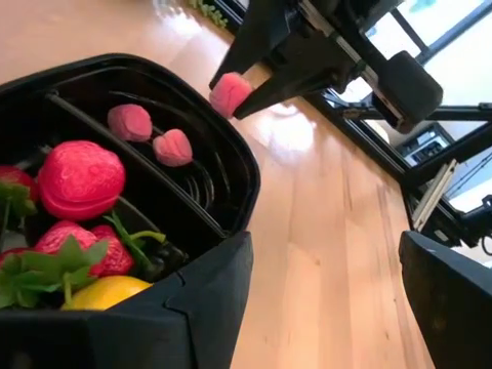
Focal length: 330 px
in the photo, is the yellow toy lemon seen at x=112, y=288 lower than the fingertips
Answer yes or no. Yes.
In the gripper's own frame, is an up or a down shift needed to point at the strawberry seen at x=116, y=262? Down.
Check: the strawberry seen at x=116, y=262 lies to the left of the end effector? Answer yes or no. Yes.
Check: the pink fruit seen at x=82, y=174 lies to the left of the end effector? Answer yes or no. Yes.
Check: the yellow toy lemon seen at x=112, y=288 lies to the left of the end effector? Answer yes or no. Yes.
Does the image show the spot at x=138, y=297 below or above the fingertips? Below.
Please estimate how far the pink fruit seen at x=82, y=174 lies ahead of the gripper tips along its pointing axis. Around 7.5 cm.
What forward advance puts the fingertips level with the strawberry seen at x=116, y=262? Around 5.5 cm.
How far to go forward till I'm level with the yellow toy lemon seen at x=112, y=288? Around 3.7 cm.
